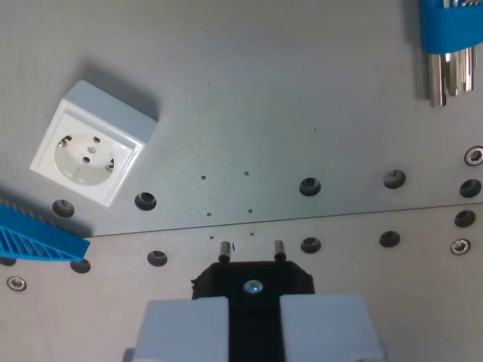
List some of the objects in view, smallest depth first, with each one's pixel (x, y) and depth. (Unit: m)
- blue hex key holder: [451, 31]; 0.310 m
- blue plastic part: [443, 31]; 0.311 m
- white power socket: [93, 139]; 0.327 m
- blue plastic part: [22, 236]; 0.365 m

